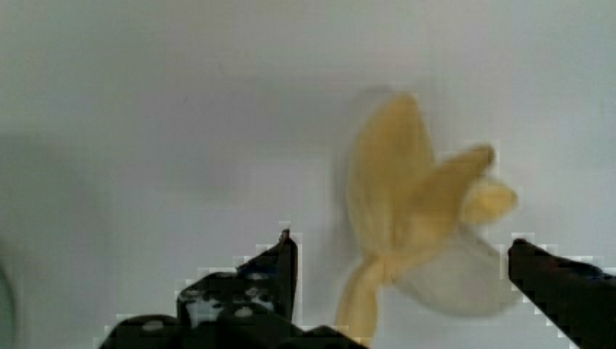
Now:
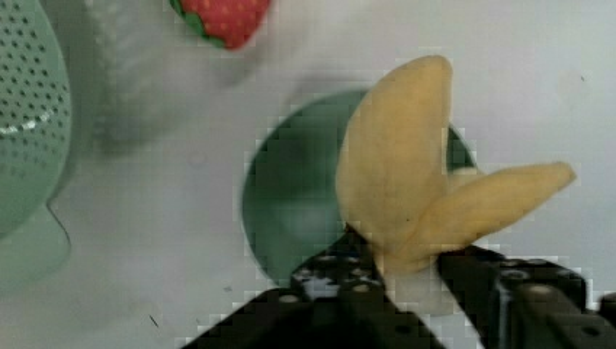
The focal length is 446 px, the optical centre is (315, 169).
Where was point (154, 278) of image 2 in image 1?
[568, 39]
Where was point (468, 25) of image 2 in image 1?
out of view
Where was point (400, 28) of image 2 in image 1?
out of view
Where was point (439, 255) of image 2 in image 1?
moved
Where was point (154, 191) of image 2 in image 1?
out of view
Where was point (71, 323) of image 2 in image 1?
[455, 58]
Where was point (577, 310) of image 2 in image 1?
on the gripper
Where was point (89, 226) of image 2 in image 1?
out of view
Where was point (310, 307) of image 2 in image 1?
on the gripper
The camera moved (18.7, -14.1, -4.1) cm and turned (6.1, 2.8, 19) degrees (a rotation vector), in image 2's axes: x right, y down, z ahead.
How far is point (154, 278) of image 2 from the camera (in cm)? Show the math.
In image 1: (568, 39)
Lens distortion: small
With the camera's turn undone = (568, 39) rotated by (-6.1, -2.8, -19) degrees = (488, 24)
Shift in x = 488 - 154 = 334 px
Pixels from centre = 488 - 315 = 173 px
Depth = (focal length * move right - pixels from centre * move ahead) / shift = (446 * 18.7 - 173 * (-4.1)) / 334 = (8340.2 - (-709.3)) / 334 = 9049.5 / 334 = 27.1 cm
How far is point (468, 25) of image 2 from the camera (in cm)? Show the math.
In image 1: out of view, so can't triangulate
Estimated depth: about 29.9 cm
